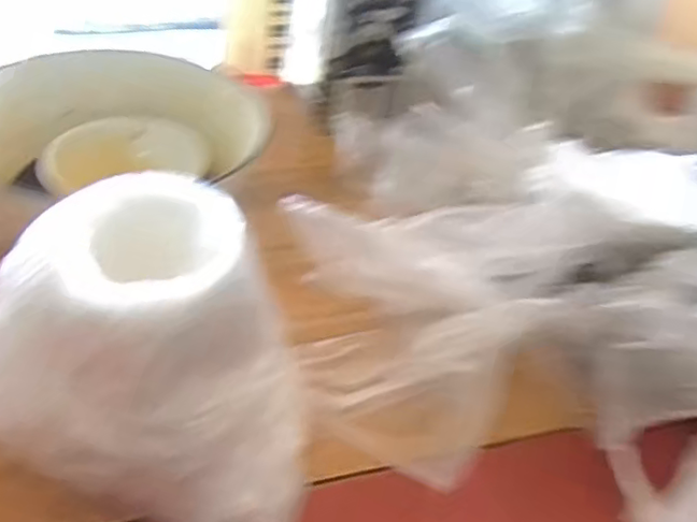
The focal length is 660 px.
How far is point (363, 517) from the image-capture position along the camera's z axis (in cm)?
30.9

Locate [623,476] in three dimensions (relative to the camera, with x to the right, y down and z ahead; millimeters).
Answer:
(125, 97, 354)

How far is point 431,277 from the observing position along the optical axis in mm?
380

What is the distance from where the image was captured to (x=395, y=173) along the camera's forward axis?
0.444 m

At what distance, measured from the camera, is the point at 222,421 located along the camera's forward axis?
0.926 feet

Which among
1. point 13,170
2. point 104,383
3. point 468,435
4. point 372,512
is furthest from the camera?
point 13,170

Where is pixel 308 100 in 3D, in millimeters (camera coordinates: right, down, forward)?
(-36, -144, 581)

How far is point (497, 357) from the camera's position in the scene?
360mm

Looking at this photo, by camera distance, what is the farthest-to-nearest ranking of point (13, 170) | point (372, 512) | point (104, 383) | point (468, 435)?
point (13, 170) > point (468, 435) > point (372, 512) > point (104, 383)

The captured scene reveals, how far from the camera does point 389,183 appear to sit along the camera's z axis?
0.442m

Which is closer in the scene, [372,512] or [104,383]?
[104,383]

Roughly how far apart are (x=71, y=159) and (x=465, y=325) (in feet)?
0.867

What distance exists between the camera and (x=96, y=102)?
475mm

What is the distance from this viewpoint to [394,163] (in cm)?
44.5

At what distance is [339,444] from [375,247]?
0.108 meters

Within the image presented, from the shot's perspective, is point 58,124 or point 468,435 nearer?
point 468,435

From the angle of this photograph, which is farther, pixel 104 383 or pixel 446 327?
pixel 446 327

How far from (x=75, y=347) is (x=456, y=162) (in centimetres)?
27.9

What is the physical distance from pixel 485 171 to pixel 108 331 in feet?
0.904

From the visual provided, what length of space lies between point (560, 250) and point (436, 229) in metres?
0.065

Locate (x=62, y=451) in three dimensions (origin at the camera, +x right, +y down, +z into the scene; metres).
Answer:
(-0.111, 0.073, 0.258)

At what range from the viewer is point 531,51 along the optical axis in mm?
495

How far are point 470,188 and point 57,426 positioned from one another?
288mm
